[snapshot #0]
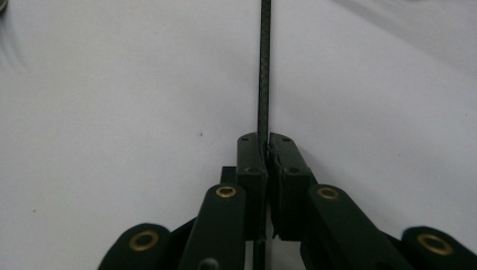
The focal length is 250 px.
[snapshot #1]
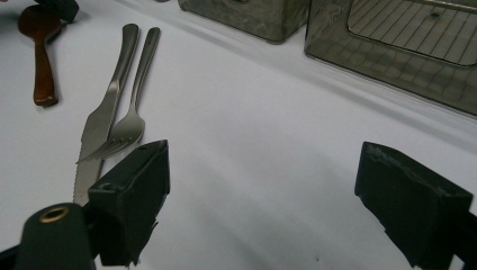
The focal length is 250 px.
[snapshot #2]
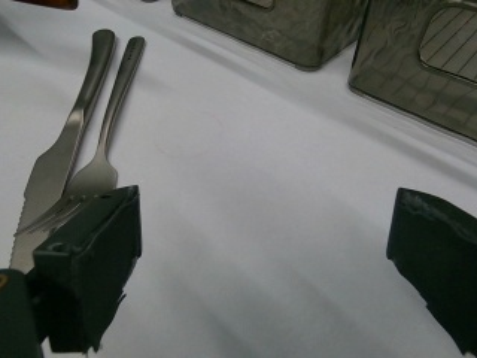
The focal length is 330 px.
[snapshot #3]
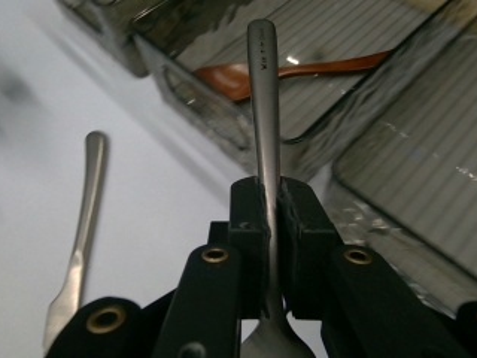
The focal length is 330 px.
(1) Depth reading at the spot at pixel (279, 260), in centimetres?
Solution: 8.6
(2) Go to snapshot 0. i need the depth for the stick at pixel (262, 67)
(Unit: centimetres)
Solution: 12.3
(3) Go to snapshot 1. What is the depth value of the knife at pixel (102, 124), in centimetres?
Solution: 17.9
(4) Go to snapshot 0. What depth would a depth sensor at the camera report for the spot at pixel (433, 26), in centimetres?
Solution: 13.3
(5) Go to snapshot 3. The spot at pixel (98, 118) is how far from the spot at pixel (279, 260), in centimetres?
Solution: 25.2
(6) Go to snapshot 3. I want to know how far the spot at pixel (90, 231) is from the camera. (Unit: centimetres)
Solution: 23.3
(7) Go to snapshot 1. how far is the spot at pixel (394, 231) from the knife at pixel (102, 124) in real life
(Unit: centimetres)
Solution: 18.5
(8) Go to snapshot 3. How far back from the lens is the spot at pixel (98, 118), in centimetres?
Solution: 28.5
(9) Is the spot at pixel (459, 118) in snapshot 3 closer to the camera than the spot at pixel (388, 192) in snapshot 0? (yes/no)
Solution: no
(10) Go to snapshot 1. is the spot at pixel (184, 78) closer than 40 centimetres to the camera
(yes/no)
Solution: yes
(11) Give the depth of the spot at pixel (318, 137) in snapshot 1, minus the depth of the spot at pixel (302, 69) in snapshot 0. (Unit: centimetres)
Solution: 3.3
